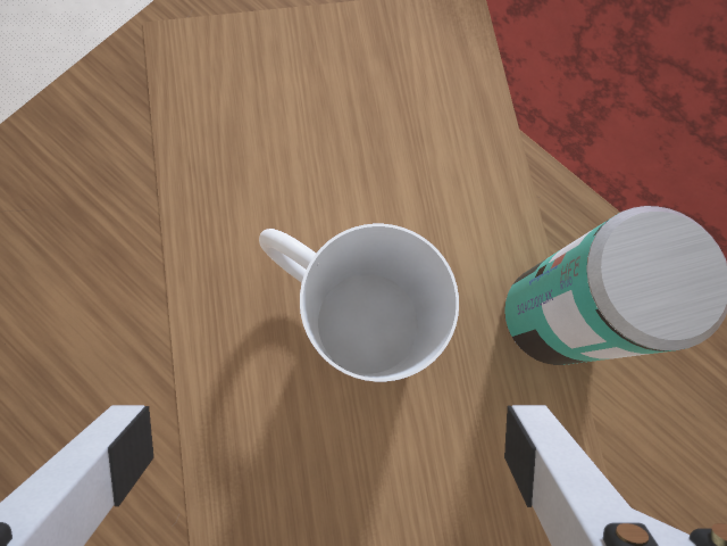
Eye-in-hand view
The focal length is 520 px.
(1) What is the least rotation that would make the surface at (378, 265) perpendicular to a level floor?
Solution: 5°
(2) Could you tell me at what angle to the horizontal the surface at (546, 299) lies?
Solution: 90°
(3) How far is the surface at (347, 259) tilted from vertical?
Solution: 4°
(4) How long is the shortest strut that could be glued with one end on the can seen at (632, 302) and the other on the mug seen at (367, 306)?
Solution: 5.1 cm
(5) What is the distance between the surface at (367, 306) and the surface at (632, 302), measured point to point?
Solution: 16.1 cm
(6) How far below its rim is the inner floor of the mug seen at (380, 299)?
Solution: 8.4 cm
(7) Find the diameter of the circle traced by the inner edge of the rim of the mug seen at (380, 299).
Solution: 7.5 cm
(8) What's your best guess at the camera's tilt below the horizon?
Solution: 76°
